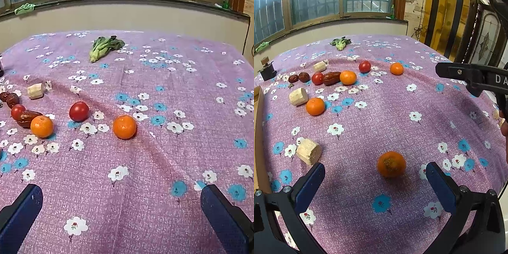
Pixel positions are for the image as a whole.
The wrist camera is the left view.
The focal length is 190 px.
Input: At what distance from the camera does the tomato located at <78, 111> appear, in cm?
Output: 28.8 centimetres.
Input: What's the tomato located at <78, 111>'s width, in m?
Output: 0.033 metres.
